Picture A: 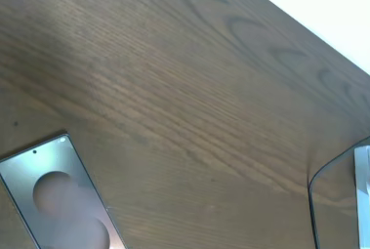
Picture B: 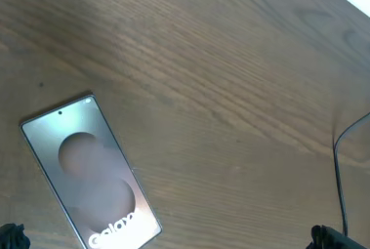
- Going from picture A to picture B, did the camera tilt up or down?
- Down
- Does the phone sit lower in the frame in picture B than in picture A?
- No
